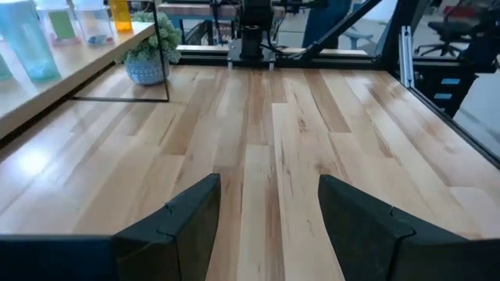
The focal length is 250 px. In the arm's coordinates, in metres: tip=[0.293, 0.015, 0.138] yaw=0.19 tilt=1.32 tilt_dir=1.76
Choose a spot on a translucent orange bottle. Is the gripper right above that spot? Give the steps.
Translucent orange bottle: pixel (122, 18)
Going straight down, the gripper lands: below the image
Offset right in the image ≈ -0.194 m
Offset up in the image ≈ 0.314 m
Image right, in the arm's axes = (cos(yaw), sin(yaw)) = (cos(0.19), sin(0.19)) = (0.982, 0.189)
Image up, in the arm's axes = (-sin(yaw), cos(yaw)) = (-0.189, 0.982)
Move = offset right × image right + offset up × image up = -0.194 × (0.982, 0.189) + 0.314 × (-0.189, 0.982) = (-0.250, 0.272) m
Goal = tip + move = (0.293, 0.015) + (-0.250, 0.272) = (0.043, 0.287) m
Distance to move = √((-0.250)² + 0.272²) = 0.369 m
Lined up (within 0.02 m)? 0.369 ≥ 0.02, so no
